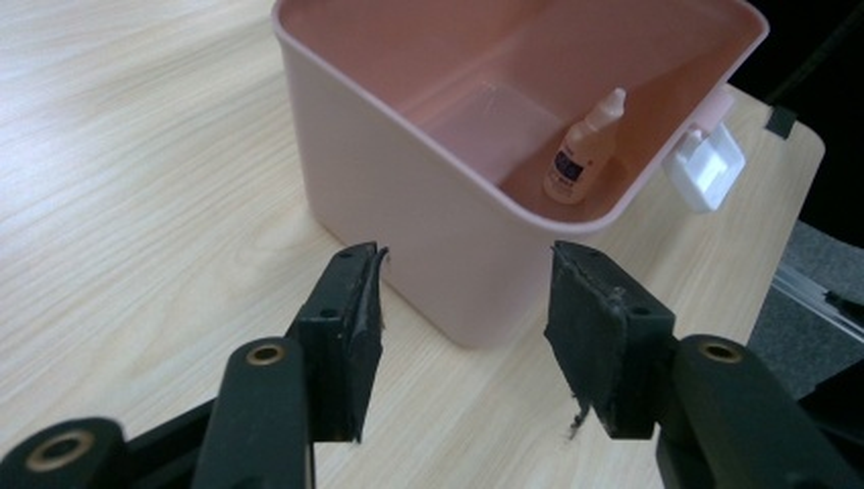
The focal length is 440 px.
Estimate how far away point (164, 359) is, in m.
0.22
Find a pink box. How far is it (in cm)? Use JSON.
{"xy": [443, 86], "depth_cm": 33.5}
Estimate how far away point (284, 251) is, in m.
0.26
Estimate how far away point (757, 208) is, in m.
0.34
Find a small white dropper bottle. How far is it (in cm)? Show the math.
Location: (585, 147)
Opposite edges: (553, 198), (623, 91)
Span in pixels = √((623 - 553)² + (198 - 91)²) = 128 px
True span ≈ 8.2 cm
Depth = focal length · true span / span in pixels = 440 · 8.2 / 128 = 28.2 cm
